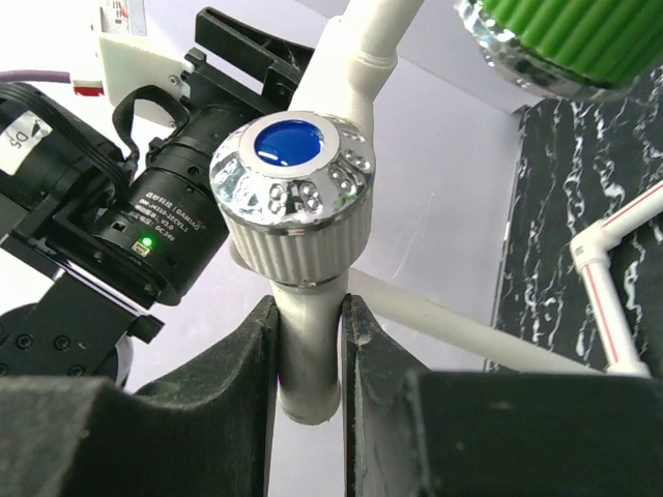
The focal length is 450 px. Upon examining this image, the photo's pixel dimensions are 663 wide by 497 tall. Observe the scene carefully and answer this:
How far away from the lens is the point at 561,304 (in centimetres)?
53.5

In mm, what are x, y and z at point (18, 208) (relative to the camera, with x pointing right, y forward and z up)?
(-142, 203, 18)

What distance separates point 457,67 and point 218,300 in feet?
1.803

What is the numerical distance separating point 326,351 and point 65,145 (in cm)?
15.8

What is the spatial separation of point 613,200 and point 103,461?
60.1 cm

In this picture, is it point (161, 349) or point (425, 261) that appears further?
point (425, 261)

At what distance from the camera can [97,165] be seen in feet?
0.677

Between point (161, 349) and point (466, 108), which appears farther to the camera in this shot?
point (466, 108)

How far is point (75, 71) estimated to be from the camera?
0.887ft

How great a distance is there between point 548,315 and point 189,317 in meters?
0.446

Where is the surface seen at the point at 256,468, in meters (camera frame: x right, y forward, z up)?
(-0.017, 0.098, -0.049)

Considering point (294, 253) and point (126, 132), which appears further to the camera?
point (126, 132)

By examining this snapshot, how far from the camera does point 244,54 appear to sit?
0.811ft

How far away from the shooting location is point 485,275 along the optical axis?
738mm

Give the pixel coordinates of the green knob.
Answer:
(578,41)

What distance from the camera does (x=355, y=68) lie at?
6.76 inches

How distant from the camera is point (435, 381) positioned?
35 mm

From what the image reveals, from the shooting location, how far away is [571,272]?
540 millimetres
